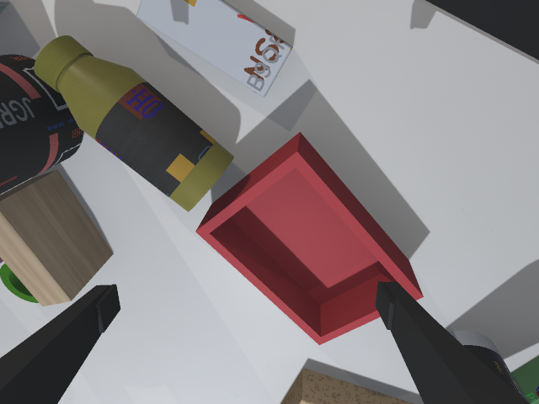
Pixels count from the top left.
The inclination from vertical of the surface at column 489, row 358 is 0°.
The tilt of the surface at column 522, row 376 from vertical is 0°.
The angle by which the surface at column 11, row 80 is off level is 90°.
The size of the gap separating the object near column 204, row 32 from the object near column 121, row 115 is 0.026 m.
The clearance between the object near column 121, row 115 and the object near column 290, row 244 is 0.012 m.
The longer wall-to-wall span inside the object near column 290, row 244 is 0.118 m.
